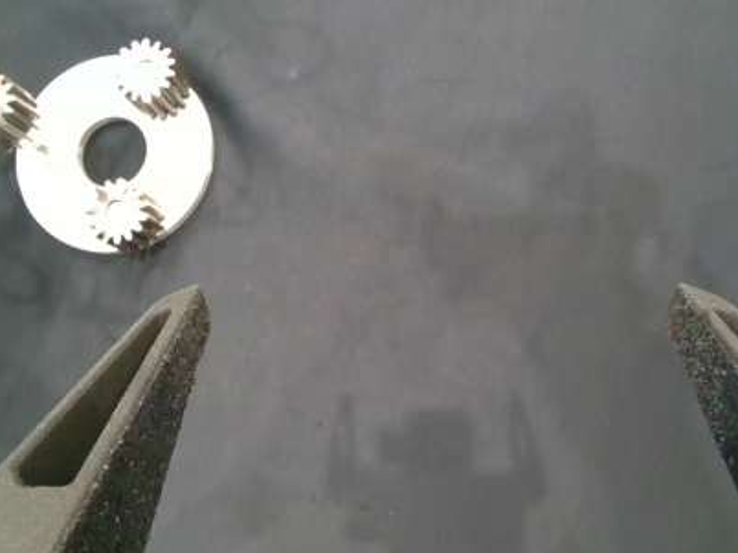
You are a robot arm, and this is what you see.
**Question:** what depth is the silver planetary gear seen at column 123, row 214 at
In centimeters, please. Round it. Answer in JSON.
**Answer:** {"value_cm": 38}

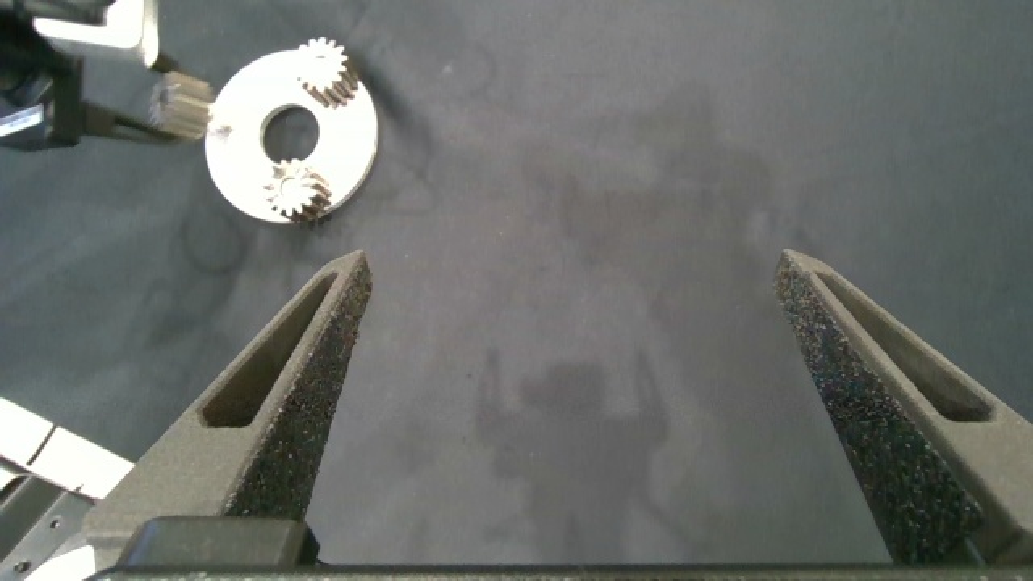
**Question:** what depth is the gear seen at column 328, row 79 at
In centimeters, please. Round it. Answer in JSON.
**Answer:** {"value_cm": 38}

